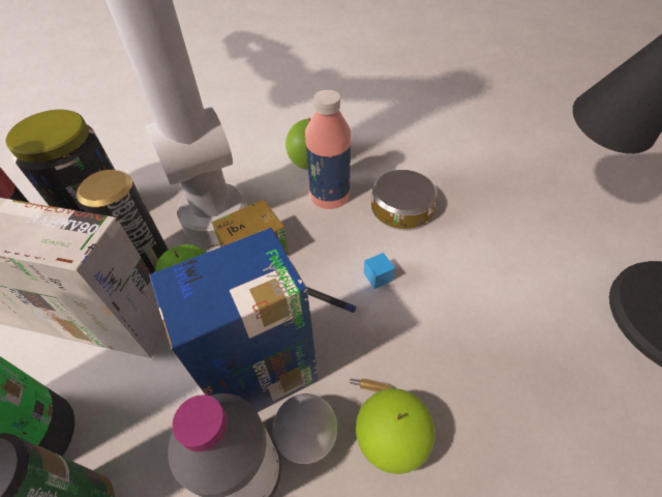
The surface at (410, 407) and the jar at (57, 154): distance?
about 0.443m
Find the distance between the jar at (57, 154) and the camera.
about 0.450m
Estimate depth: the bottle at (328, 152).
about 0.496m
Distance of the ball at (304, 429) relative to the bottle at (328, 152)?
about 0.305m
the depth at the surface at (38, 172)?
about 0.455m
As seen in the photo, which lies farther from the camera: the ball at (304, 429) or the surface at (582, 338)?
the surface at (582, 338)
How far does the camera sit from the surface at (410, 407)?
about 0.343m
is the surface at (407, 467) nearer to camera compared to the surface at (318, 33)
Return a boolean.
true
